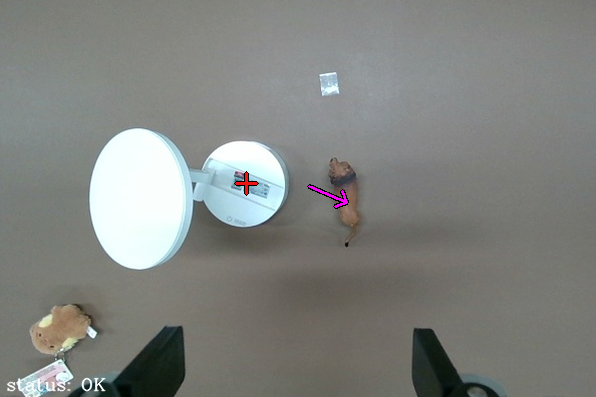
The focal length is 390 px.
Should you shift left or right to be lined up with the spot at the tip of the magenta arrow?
Right.
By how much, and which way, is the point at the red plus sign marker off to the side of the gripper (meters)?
0.097 m left.
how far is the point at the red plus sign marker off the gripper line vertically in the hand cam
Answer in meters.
0.038 m up.
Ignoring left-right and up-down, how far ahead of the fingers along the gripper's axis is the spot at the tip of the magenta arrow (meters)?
0.341 m.
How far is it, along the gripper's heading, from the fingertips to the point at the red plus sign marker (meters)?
0.371 m.
